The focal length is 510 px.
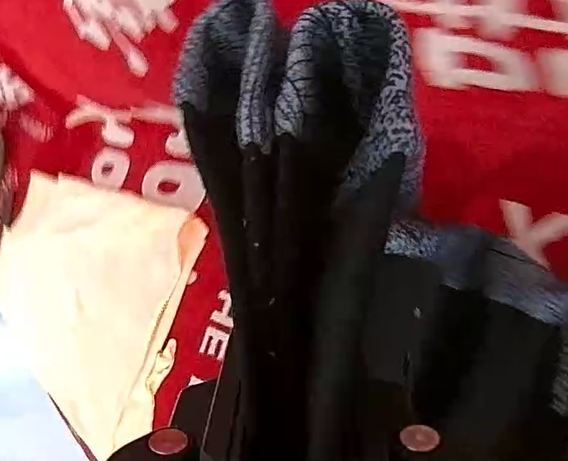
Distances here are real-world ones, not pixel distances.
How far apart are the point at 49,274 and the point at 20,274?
18.1 cm

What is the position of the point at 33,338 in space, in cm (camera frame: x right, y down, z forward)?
(-45.0, 19.8, 83.3)

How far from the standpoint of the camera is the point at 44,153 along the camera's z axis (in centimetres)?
96.4

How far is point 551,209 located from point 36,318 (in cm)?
83.1

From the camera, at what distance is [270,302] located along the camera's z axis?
0.090 meters

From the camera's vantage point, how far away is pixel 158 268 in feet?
1.871

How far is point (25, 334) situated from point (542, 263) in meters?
0.888

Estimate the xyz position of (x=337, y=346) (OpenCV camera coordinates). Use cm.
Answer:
(0.9, 2.0, 8.6)

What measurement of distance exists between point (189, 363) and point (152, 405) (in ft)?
0.273

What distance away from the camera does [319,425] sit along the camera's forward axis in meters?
0.086

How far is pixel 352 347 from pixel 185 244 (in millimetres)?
469

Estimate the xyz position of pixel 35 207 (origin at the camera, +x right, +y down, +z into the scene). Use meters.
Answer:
(-0.493, -0.042, 0.938)

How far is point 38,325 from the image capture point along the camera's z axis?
82.5 centimetres

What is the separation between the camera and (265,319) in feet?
0.297

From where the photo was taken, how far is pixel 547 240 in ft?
0.945

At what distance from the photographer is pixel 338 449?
0.283 ft

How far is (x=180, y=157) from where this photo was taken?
60.2 centimetres

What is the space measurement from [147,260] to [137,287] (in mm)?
36
